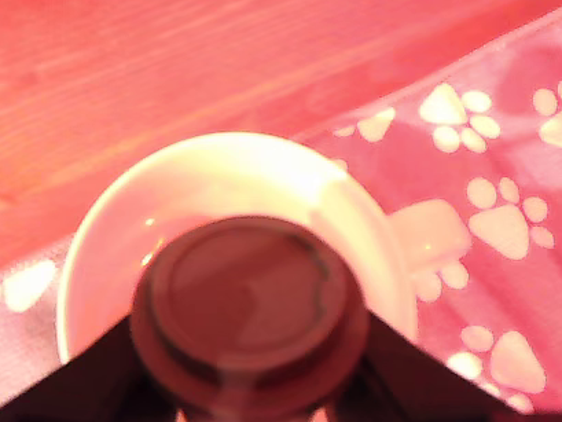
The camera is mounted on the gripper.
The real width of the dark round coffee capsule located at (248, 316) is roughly 1.2 inches.
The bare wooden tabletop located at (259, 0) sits 10.8 inches from the camera.
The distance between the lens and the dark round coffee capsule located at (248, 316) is 3.4 inches.
